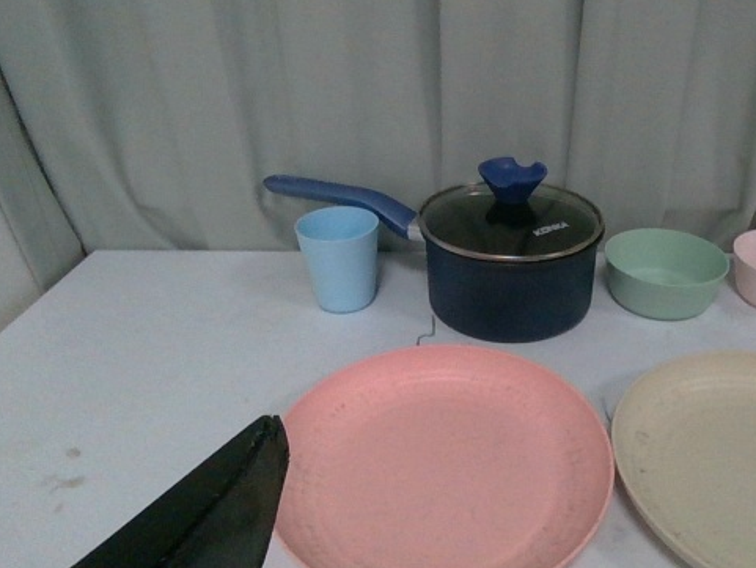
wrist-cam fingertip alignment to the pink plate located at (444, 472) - 3 cm left, then 25 cm down
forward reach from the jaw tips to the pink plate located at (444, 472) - 23 cm
